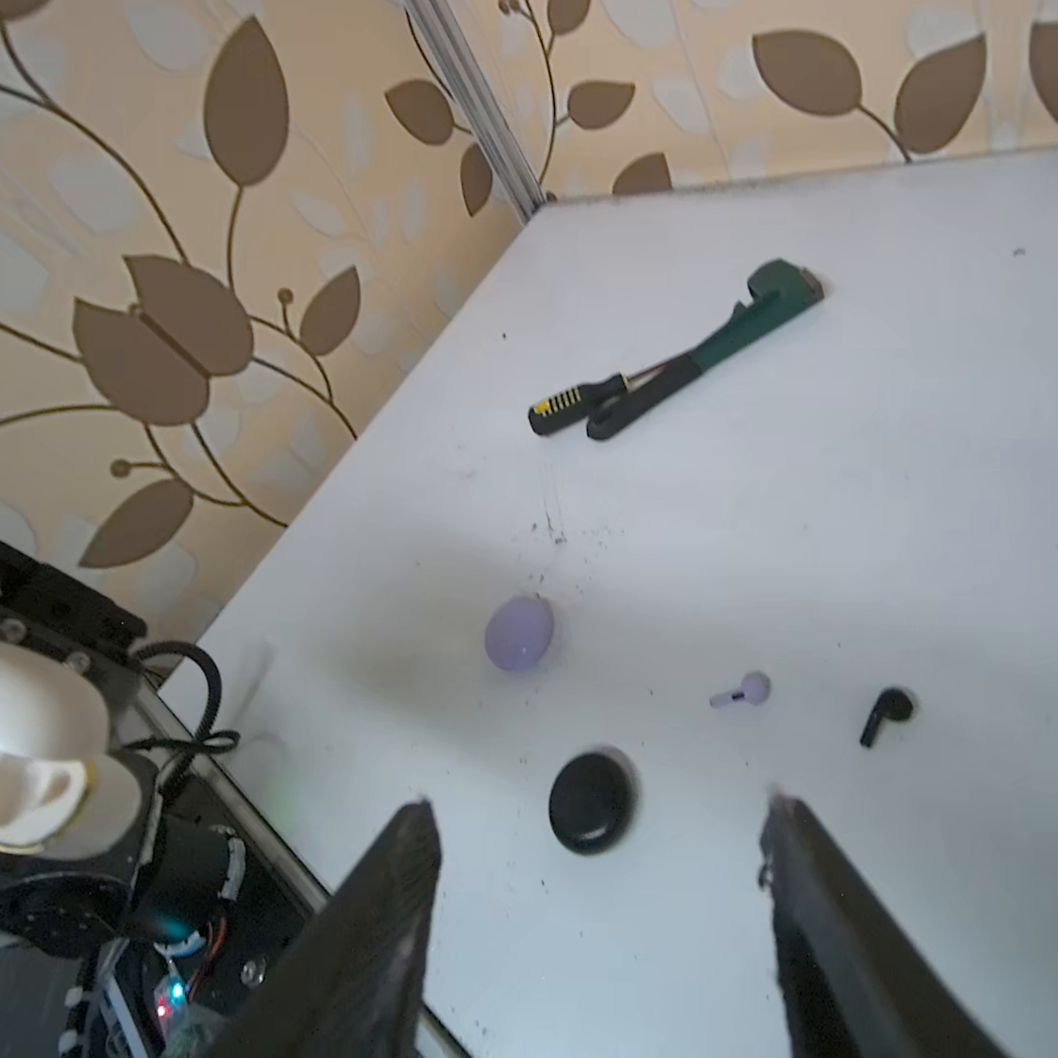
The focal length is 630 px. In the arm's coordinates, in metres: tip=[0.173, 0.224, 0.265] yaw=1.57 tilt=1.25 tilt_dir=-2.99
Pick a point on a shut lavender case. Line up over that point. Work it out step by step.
Shut lavender case: at (519, 634)
Going straight down, the gripper lands at: (846, 1007)
Gap right in the picture ≈ -0.164 m
Gap up in the picture ≈ 0.194 m
Picture right, in the arm's axes = (cos(yaw), sin(yaw)) = (cos(1.57), sin(1.57)) = (0.001, 1.000)
Picture up, in the arm's axes = (-sin(yaw), cos(yaw)) = (-1.000, 0.001)
Move = gap right × picture right + gap up × picture up = -0.164 × (0.001, 1.000) + 0.194 × (-1.000, 0.001) = (-0.194, -0.164) m
Goal = tip + move = (0.173, 0.224) + (-0.194, -0.164) = (-0.021, 0.060) m
Distance to move = √((-0.194)² + (-0.164)²) = 0.254 m
Lined up before moving (within 0.02 m)? 0.254 ≥ 0.02, so no
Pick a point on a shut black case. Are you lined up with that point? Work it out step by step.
Shut black case: at (593, 801)
Going straight down, the gripper lands at: (846, 1007)
Gap right in the picture ≈ -0.109 m
Gap up in the picture ≈ 0.087 m
Picture right, in the arm's axes = (cos(yaw), sin(yaw)) = (cos(1.57), sin(1.57)) = (0.001, 1.000)
Picture up, in the arm's axes = (-sin(yaw), cos(yaw)) = (-1.000, 0.001)
Move = gap right × picture right + gap up × picture up = -0.109 × (0.001, 1.000) + 0.087 × (-1.000, 0.001) = (-0.087, -0.109) m
Goal = tip + move = (0.173, 0.224) + (-0.087, -0.109) = (0.086, 0.115) m
Distance to move = √((-0.087)² + (-0.109)²) = 0.139 m
Lined up (within 0.02 m)? 0.139 ≥ 0.02, so no
